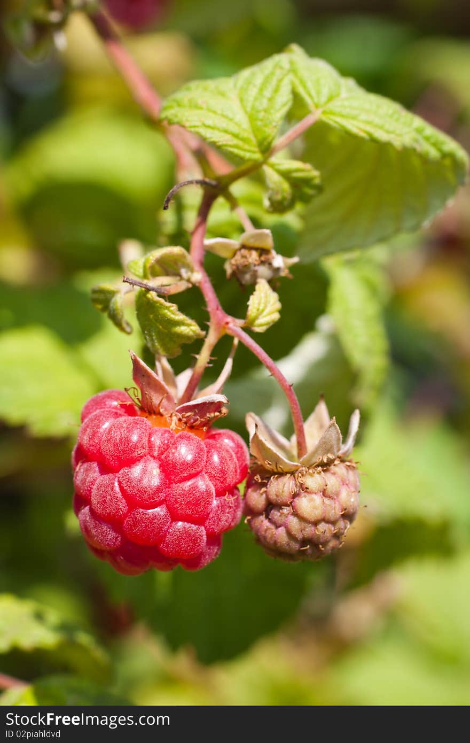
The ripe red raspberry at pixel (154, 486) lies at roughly 12.3 centimeters from the camera.
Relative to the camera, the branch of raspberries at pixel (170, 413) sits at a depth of 12.7 centimeters.
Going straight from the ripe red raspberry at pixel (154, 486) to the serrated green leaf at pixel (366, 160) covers 5.1 centimeters.
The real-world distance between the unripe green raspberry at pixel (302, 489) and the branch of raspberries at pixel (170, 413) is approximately 1.6 centimeters.
